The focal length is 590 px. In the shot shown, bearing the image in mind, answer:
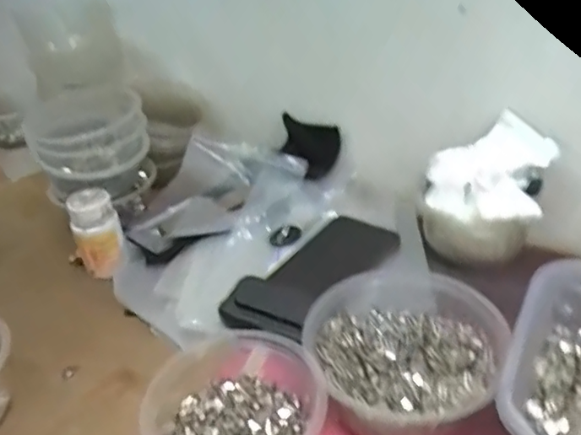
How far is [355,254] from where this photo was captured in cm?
56.3

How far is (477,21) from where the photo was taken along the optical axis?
0.801 m

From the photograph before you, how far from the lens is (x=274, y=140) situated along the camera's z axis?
695 mm

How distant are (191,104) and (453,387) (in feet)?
1.571

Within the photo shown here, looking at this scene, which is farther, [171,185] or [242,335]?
[171,185]

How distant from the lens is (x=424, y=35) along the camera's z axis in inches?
30.11

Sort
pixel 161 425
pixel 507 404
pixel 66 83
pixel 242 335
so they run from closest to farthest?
pixel 507 404
pixel 161 425
pixel 242 335
pixel 66 83

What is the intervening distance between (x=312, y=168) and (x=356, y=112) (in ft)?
0.408

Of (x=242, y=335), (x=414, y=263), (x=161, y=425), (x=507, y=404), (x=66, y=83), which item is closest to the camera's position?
(x=507, y=404)

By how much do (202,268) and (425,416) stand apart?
280mm

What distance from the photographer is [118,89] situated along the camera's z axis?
0.746 m

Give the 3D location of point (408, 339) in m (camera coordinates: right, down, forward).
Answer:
(0.089, 0.092, 0.445)

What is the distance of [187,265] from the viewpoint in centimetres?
57.4

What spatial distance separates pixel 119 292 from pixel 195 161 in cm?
17.3

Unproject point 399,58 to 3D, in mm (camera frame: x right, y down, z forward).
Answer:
(139, -204, 756)

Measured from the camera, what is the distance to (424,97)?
2.623 feet

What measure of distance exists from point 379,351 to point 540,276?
0.412 ft

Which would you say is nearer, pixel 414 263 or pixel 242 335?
pixel 242 335

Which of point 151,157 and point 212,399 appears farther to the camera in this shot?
point 151,157

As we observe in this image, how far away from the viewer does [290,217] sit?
2.039 feet

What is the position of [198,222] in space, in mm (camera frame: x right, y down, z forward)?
(-94, 6, 609)

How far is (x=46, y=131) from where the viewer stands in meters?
0.579

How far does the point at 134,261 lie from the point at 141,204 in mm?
76
